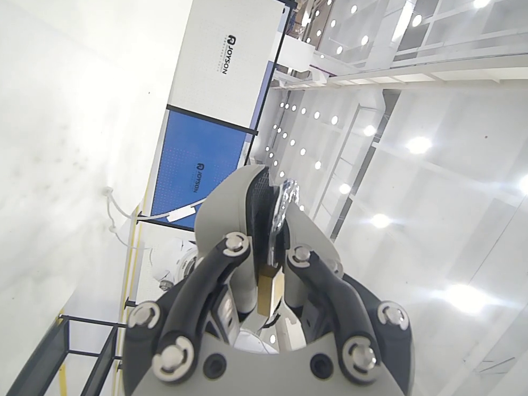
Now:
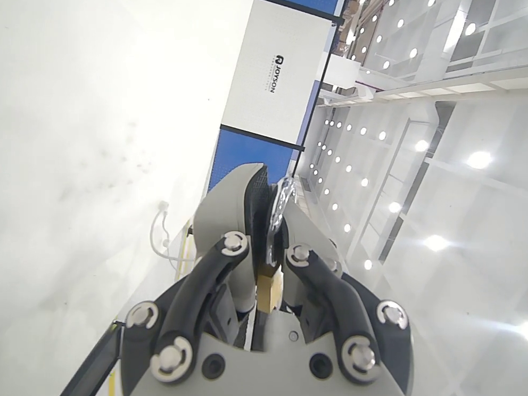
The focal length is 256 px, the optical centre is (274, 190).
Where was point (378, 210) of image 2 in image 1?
[329, 191]
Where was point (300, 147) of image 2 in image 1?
[254, 131]
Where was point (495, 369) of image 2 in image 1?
[429, 330]
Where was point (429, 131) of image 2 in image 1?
[376, 117]
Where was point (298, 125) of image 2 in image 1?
[252, 108]
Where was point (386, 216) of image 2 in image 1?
[337, 197]
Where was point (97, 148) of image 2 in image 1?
[37, 144]
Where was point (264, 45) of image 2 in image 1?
[215, 23]
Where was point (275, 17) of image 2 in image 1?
out of view
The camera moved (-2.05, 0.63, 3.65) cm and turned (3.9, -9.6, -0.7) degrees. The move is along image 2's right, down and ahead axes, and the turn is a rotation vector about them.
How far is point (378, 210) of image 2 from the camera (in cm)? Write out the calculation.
In image 1: (329, 191)
Lens distortion: small
Without the rotation = (329, 191) rotated by (-3.9, 9.6, 0.7) degrees = (376, 210)
Shift in x = 376 - 378 = -2 px, too small to triangulate
Depth ≈ 627.1 cm
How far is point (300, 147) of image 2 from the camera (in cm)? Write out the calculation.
In image 1: (254, 131)
Lens distortion: small
Without the rotation = (254, 131) rotated by (-3.9, 9.6, 0.7) degrees = (298, 149)
Shift in x = 298 - 300 = -2 px, too small to triangulate
Depth ≈ 298.0 cm
